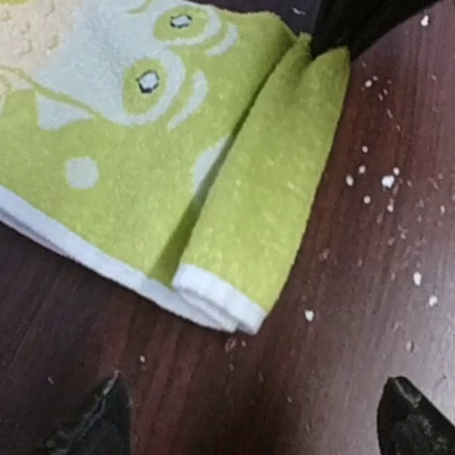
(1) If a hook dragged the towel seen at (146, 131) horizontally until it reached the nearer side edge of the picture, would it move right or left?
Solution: left
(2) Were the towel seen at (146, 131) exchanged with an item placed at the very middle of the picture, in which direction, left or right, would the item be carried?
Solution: left
